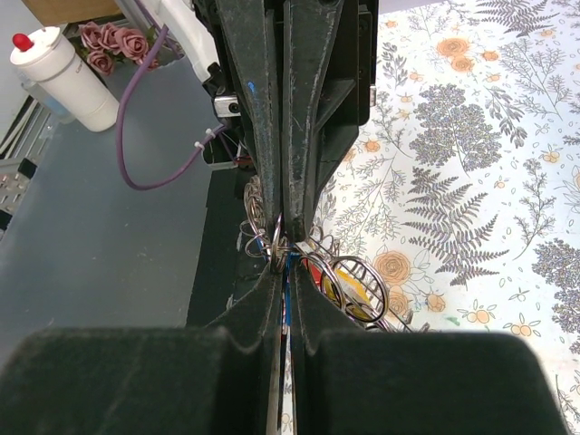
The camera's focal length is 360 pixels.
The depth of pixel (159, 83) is 68.6 centimeters.
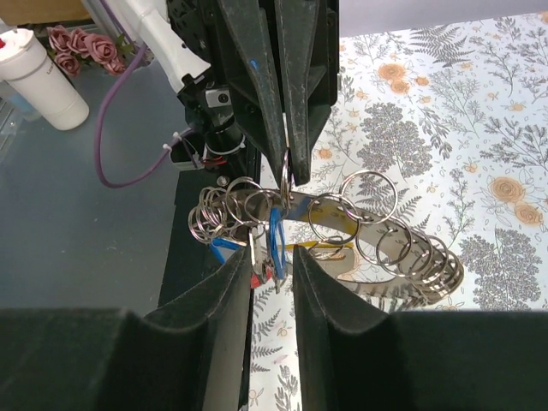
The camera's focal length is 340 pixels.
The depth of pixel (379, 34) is 64.6 centimeters.
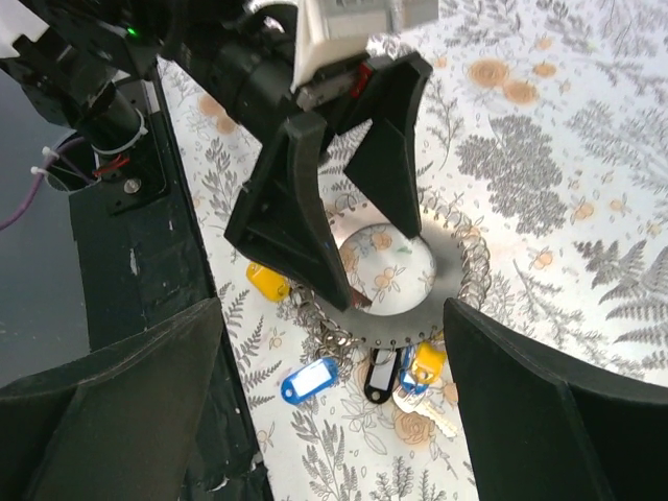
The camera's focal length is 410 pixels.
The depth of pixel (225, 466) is 31.1 centimeters.
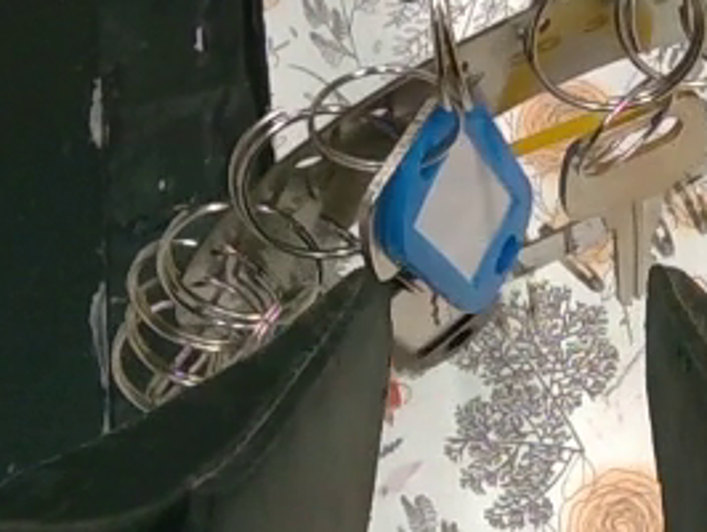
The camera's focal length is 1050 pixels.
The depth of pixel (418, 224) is 13.2 centimeters.
